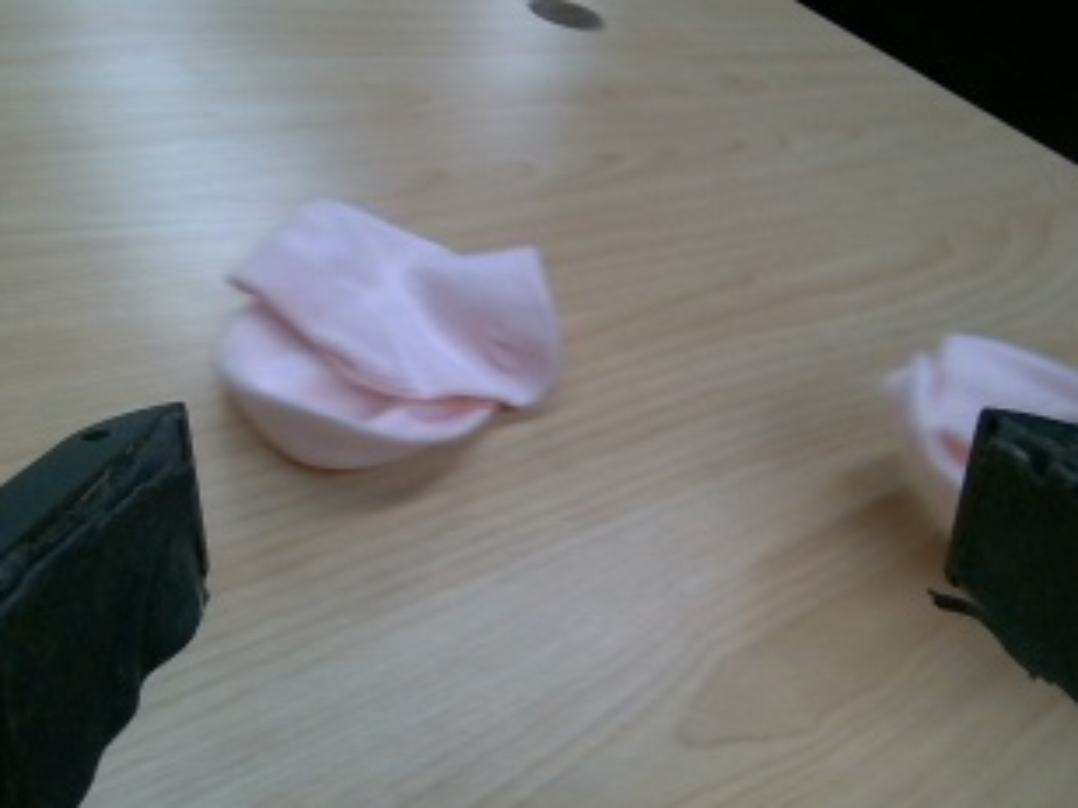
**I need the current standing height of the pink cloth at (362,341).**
28 millimetres

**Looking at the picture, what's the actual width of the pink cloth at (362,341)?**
91 millimetres

